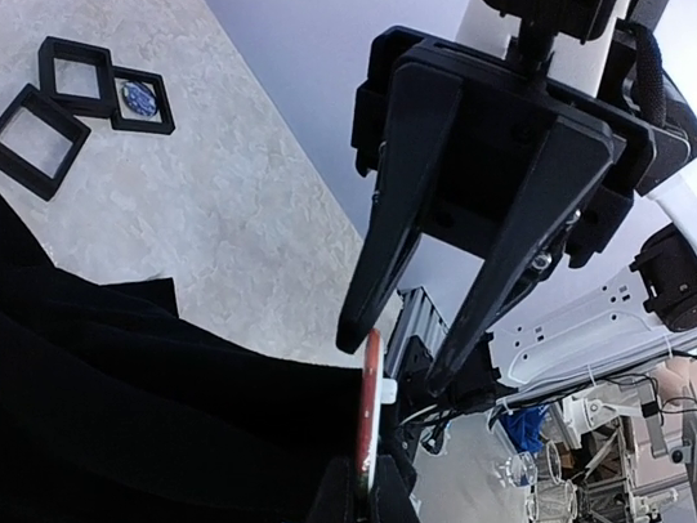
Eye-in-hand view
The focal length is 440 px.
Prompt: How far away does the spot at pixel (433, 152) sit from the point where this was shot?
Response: 112 millimetres.

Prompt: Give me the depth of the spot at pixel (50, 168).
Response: 290 millimetres.

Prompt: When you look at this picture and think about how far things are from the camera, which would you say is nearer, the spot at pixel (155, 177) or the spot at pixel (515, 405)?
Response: The spot at pixel (155, 177).

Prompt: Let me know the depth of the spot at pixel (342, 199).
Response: 696 millimetres.

